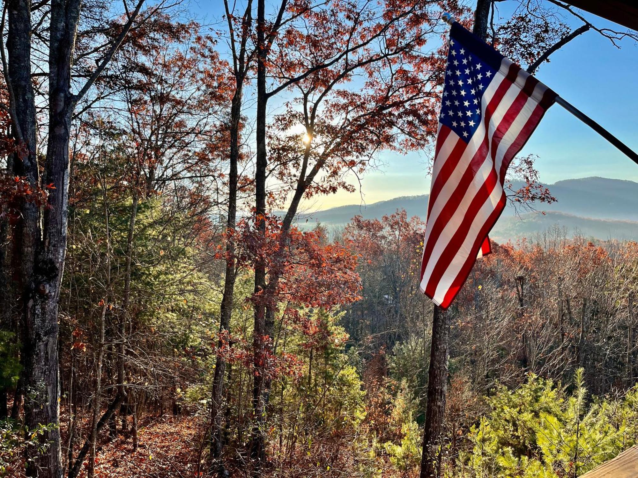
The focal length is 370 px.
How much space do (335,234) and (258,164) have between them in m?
58.4

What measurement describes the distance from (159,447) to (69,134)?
33.4 feet

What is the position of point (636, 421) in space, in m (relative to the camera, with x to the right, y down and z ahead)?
(4.79, 2.75, 5.54)

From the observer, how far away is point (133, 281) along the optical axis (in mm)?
11234

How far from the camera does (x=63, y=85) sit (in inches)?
257

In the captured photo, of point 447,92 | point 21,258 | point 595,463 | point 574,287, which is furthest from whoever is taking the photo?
point 574,287

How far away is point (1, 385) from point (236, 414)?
5.34 m

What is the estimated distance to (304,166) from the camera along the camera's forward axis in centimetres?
1091

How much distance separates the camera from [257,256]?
8742 millimetres

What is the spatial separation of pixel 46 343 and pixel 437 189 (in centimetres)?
695

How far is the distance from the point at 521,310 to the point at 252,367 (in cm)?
2231

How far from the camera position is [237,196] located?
445 inches

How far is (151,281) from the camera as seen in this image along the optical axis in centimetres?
1151

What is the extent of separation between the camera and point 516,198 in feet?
26.0

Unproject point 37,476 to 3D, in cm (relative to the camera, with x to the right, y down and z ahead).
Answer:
(-449, 379, 586)

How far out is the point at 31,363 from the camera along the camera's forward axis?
6176 millimetres

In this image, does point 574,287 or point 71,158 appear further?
point 574,287

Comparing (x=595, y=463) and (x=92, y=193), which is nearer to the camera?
(x=595, y=463)

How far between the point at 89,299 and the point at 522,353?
2355 centimetres

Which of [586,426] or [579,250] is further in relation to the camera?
[579,250]

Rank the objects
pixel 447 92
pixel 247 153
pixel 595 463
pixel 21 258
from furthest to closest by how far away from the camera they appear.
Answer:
1. pixel 247 153
2. pixel 21 258
3. pixel 595 463
4. pixel 447 92

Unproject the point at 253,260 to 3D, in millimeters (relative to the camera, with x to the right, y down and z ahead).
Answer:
(-1569, 510, 8836)

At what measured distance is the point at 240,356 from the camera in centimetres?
899
